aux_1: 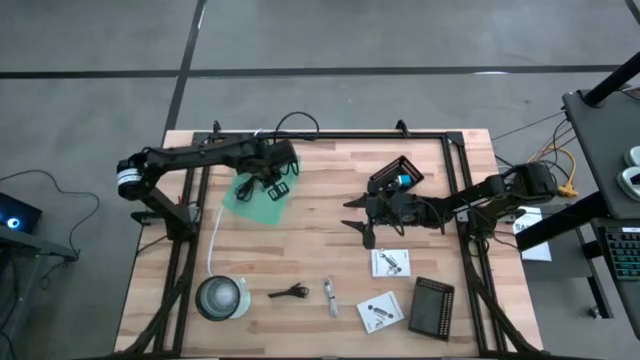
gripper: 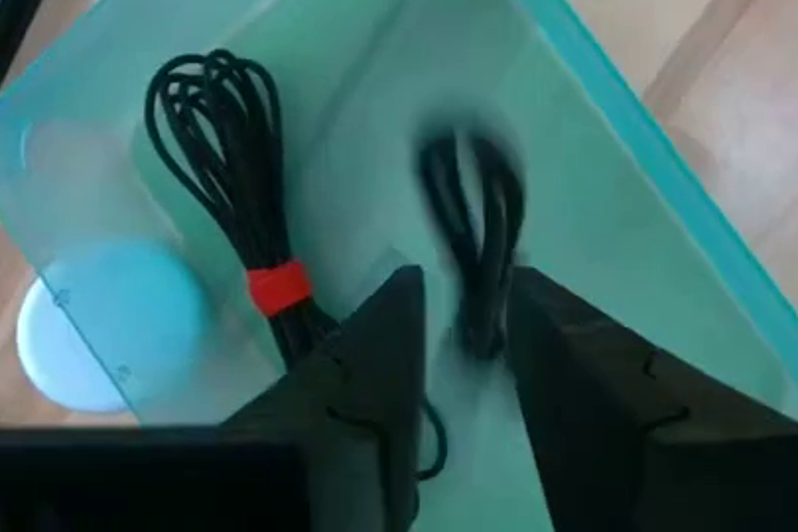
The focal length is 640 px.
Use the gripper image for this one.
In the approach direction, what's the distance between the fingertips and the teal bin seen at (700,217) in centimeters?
11.9
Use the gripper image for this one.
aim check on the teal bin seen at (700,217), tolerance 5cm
No.
